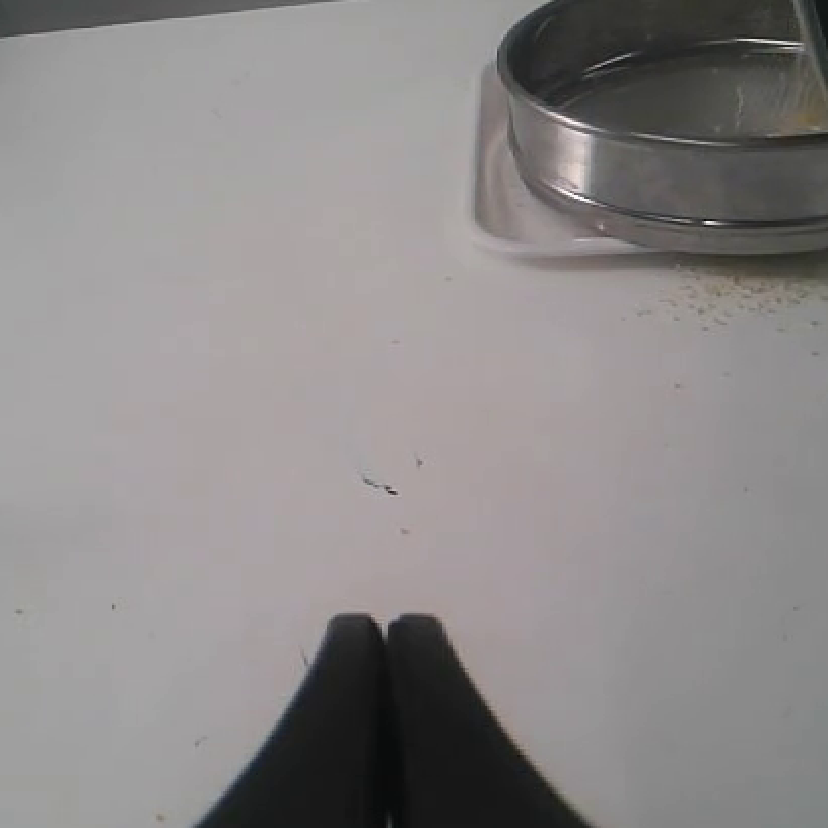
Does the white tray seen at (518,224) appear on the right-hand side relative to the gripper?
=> yes
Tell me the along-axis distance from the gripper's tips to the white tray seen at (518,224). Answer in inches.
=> 13 in
